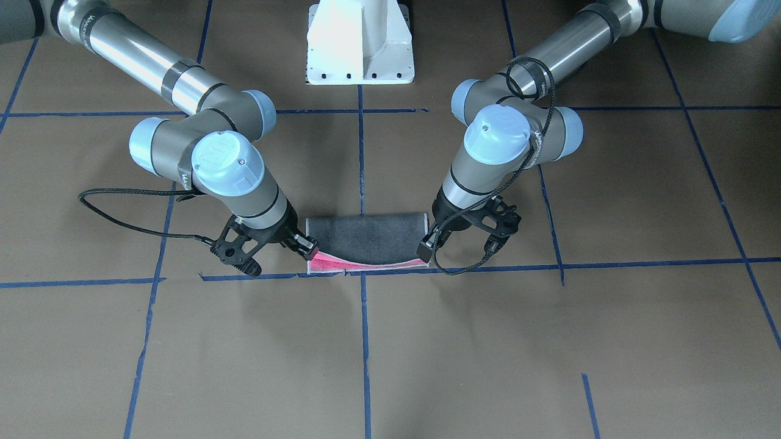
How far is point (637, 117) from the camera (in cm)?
102.2
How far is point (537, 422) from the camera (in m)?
0.734
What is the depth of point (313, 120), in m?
0.975
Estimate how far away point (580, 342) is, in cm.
79.3
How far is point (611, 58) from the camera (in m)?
1.104
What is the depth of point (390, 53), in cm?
105.4
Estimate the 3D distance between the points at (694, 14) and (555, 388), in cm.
66.3
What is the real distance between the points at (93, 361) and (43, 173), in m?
0.429
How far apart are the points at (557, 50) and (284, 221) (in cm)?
52.6
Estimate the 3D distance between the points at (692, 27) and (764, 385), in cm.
65.8
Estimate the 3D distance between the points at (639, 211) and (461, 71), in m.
0.532
